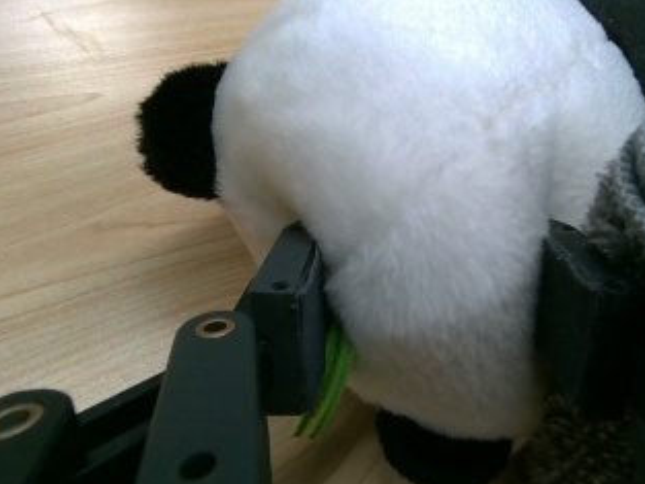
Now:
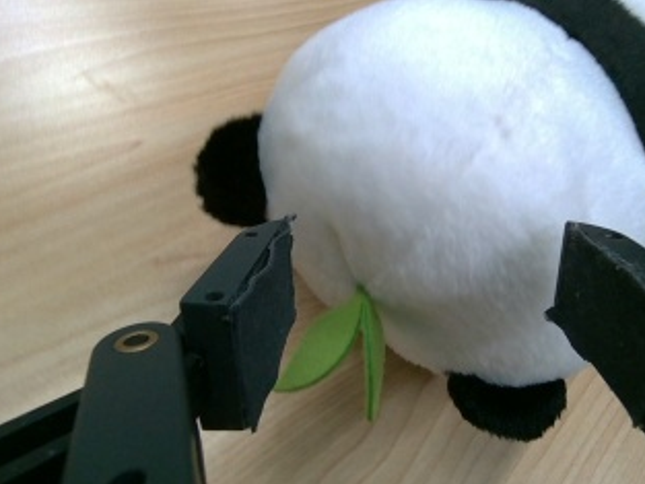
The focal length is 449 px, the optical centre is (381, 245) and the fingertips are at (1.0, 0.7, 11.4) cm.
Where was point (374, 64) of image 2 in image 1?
[350, 22]
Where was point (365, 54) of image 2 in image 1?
[344, 7]
